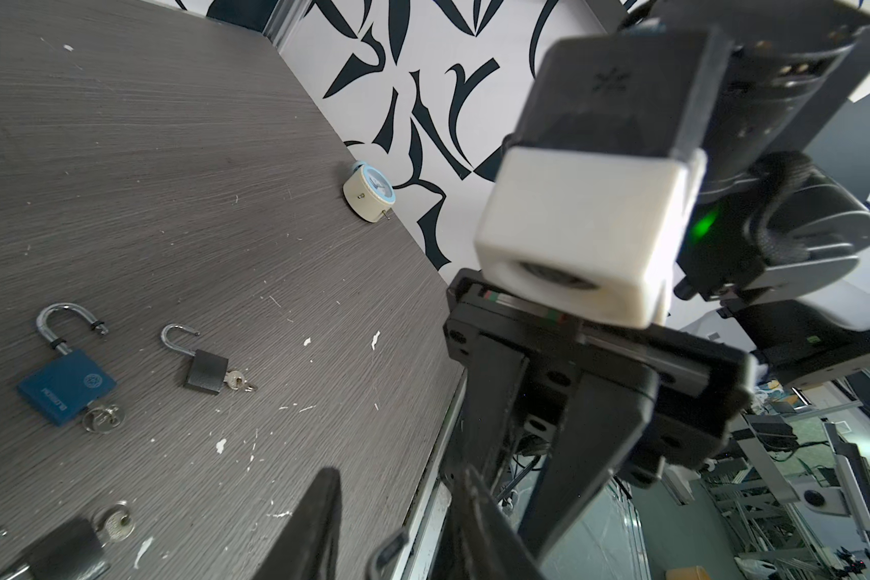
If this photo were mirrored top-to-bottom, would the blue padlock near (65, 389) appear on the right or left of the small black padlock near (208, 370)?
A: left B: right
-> A
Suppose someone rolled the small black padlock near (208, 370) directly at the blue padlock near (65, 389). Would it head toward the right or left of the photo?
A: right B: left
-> B
